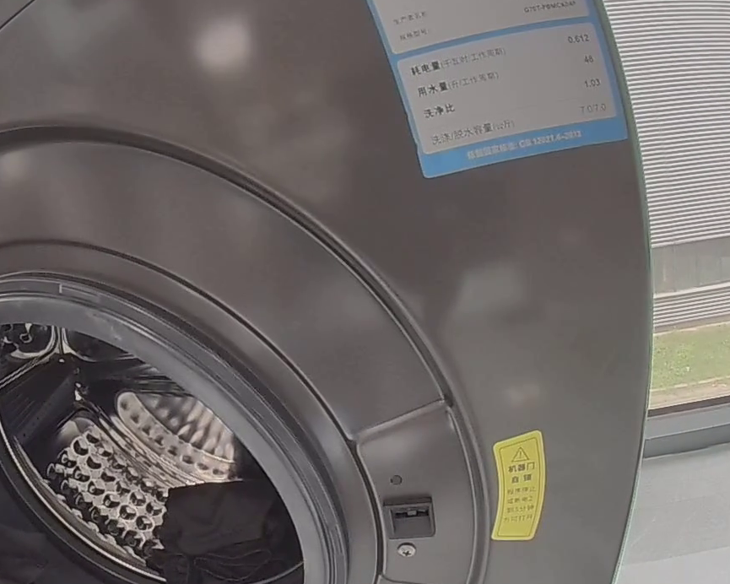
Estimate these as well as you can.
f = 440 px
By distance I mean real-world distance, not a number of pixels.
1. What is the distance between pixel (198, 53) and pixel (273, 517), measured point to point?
About 35.3 centimeters
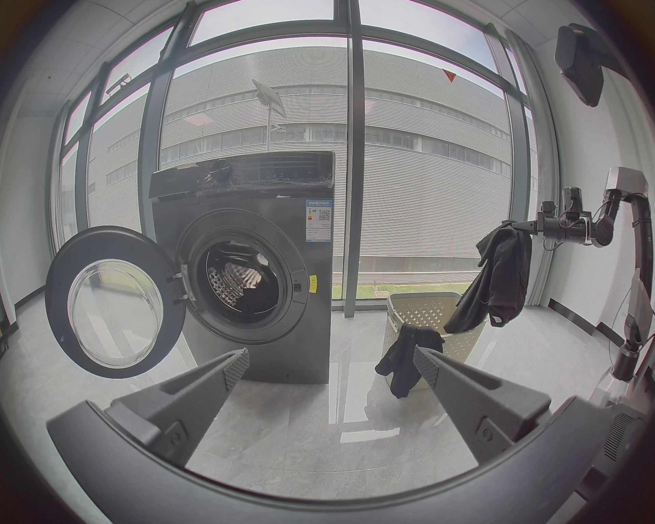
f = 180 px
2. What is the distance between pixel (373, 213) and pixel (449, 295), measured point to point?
About 63.7 centimeters
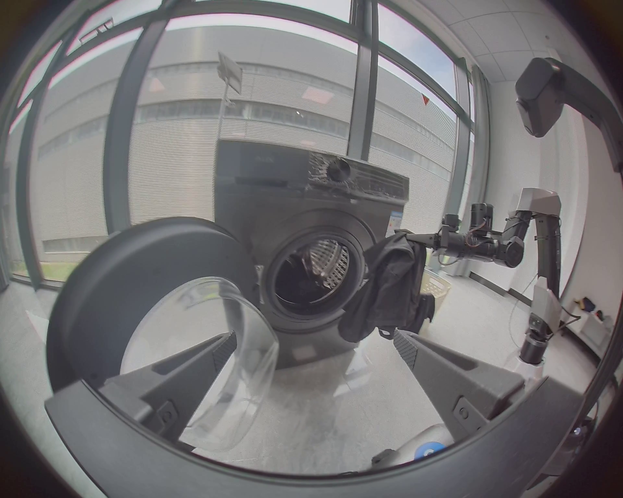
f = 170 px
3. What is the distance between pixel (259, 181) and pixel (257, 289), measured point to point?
About 25.6 centimeters
